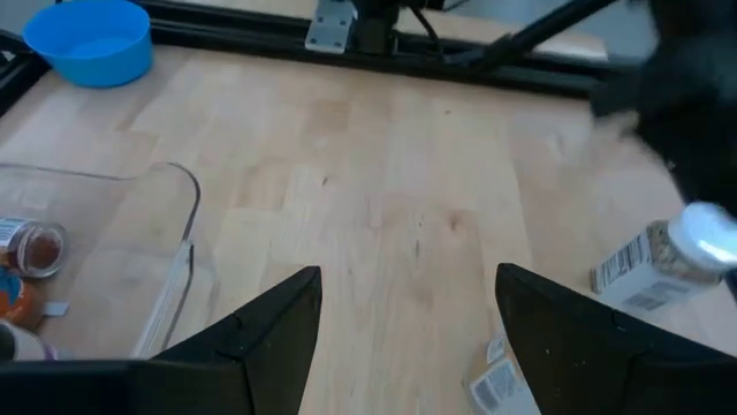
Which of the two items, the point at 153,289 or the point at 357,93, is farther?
the point at 357,93

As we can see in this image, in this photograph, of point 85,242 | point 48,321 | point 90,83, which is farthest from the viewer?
point 90,83

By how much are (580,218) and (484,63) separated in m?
0.223

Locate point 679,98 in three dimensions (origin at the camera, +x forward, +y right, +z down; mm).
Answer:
(155, 129, -47)

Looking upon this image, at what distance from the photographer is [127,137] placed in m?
0.375

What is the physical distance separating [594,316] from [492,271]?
0.876 feet

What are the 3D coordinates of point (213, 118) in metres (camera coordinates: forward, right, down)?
(0.403, -0.171, -0.101)

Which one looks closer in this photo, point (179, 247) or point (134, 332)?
point (134, 332)

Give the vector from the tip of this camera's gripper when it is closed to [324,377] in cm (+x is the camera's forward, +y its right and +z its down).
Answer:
(15.6, -4.4, 9.9)

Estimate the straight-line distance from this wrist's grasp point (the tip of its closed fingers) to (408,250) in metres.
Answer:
0.224

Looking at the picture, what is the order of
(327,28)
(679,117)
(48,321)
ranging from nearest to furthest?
(679,117) < (48,321) < (327,28)

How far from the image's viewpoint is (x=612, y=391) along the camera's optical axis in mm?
62

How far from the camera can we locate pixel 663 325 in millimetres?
314

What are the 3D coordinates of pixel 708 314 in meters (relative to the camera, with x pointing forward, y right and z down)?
(0.325, 0.296, 0.090)

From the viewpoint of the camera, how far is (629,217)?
15.04 inches

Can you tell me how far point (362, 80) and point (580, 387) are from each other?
1.464ft

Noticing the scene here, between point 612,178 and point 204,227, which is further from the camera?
point 612,178

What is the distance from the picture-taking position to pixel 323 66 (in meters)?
0.475

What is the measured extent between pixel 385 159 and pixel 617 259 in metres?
0.227

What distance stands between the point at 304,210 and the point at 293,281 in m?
0.257

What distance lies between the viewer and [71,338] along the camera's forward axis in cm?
26.3

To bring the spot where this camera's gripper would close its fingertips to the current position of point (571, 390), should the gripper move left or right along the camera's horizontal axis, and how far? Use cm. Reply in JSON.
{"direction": "right", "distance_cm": 2.9}

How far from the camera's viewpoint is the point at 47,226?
0.931 feet

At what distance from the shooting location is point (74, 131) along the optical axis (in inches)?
14.65

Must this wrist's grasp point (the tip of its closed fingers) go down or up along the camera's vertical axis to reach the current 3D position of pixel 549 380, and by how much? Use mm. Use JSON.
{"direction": "down", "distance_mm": 18}

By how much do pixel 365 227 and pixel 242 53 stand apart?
297mm

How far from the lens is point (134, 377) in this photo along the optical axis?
3.6 cm
